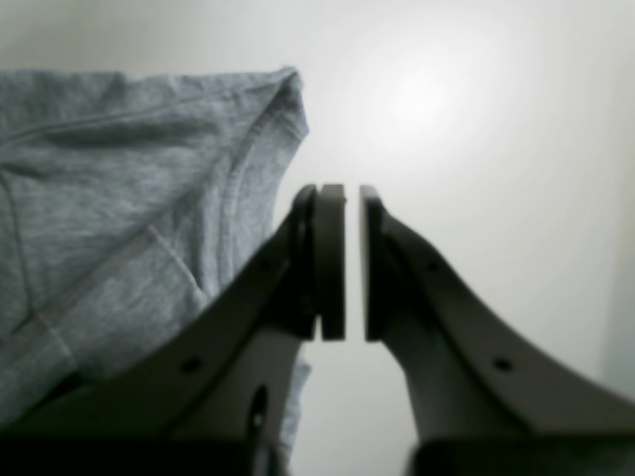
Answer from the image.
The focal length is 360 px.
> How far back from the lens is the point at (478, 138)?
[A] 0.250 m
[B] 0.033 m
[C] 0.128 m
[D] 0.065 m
A
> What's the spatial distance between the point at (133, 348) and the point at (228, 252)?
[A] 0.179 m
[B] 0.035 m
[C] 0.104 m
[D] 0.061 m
D
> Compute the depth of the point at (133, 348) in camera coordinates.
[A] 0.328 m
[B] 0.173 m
B
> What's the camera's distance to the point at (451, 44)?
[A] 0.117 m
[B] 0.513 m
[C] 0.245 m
C
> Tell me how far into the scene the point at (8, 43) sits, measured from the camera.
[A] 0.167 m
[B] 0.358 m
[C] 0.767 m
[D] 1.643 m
A
